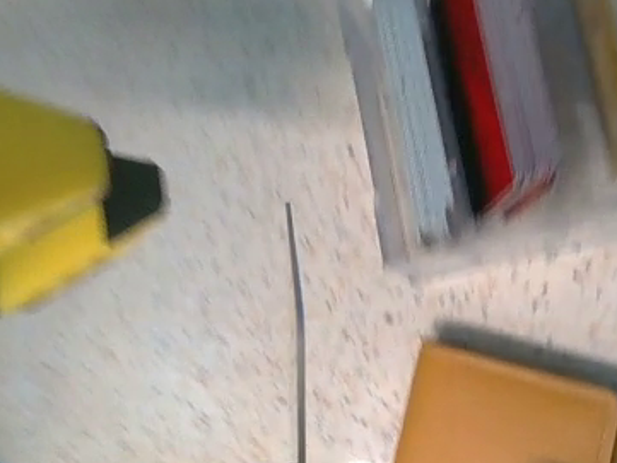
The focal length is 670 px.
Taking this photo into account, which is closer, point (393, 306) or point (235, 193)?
point (393, 306)

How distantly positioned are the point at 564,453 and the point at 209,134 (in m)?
0.23

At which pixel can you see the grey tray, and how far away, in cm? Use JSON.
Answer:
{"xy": [388, 209], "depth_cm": 28.1}

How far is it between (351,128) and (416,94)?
0.09m

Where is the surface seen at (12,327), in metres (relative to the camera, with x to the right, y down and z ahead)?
(-0.208, 0.067, 0.462)

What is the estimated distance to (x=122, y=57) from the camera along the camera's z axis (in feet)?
1.31

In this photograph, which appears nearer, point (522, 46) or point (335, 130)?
point (522, 46)

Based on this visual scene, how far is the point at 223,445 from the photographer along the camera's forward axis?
13.11 inches

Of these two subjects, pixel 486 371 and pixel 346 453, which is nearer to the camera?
pixel 486 371

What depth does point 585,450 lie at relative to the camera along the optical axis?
0.707 ft

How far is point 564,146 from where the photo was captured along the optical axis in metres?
0.24

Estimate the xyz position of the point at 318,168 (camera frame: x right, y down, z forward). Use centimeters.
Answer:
(0.4, -2.8, 30.4)

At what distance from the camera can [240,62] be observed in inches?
13.31

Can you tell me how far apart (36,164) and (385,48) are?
0.13 meters

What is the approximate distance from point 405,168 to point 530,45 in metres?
0.05

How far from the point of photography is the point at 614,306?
0.738ft

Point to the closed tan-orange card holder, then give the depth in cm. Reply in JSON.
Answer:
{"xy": [508, 460], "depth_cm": 23.0}

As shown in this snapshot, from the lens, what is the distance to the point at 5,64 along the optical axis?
0.48 meters

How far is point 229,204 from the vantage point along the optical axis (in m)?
0.34
